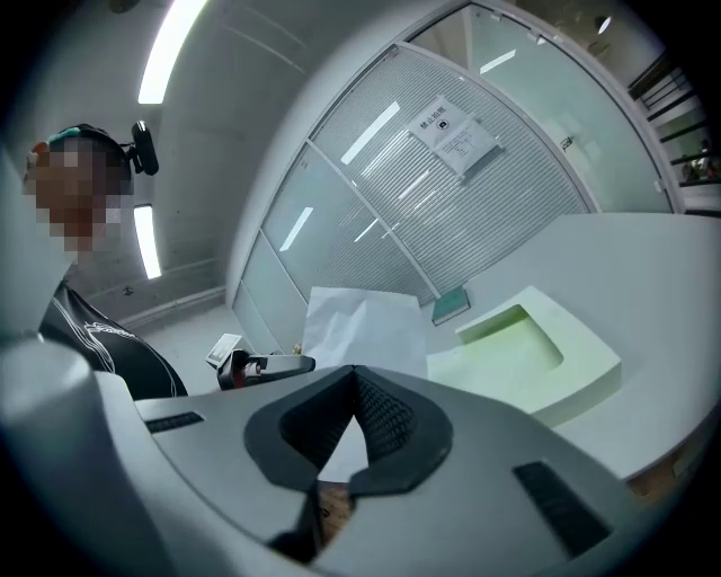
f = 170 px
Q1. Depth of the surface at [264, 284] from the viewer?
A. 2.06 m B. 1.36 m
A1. A.

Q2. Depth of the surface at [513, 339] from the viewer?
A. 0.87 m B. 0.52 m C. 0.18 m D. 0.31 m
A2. D.

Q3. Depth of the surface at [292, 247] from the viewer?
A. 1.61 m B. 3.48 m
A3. A.

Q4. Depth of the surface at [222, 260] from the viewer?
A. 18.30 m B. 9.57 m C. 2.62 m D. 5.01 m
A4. C.

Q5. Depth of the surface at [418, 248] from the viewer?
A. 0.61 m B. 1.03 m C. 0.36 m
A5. B.

